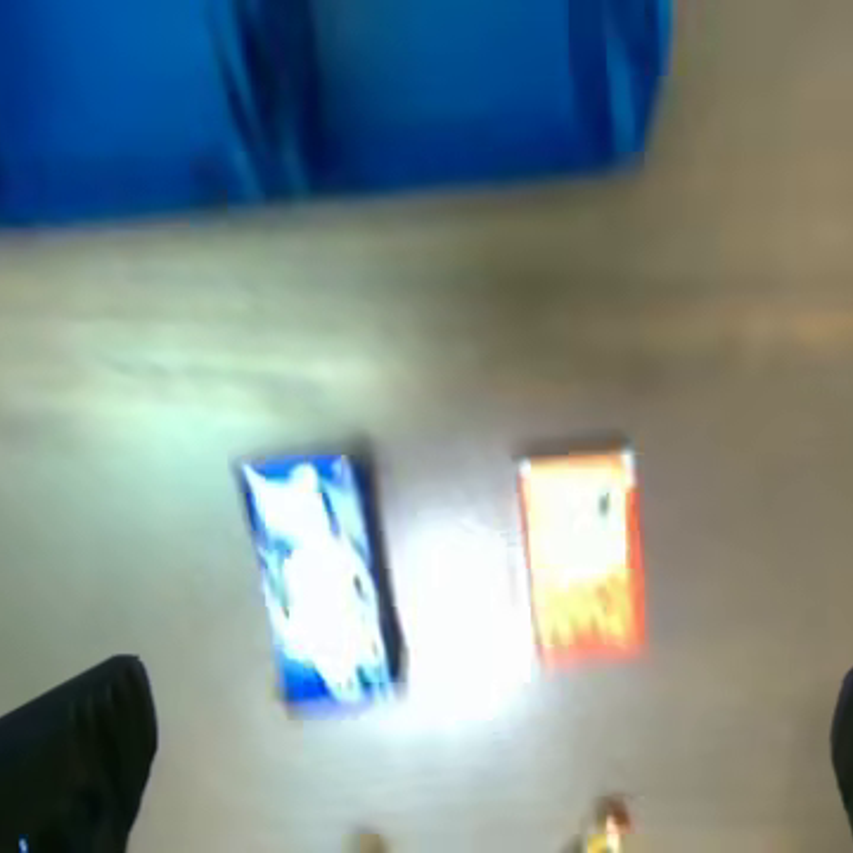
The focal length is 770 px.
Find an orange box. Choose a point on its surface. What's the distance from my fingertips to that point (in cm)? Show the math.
Where the fingertips would meet: at (478, 713), depth ≈ 9.6 cm
Orange box: at (579, 501), depth ≈ 24.2 cm
Forward = object depth - fingertip depth = 24.2 - 9.6 = 14.6 cm
Right of the fingertips ≈ 3.2 cm
Down from the fingertips ≈ -1.3 cm
Distance = √(forward² + right² + down²) = √(14.6² + 3.2² + (-1.3)²) = 15.0 cm
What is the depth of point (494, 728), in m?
0.261
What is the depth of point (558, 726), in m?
0.263
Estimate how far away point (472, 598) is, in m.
0.256
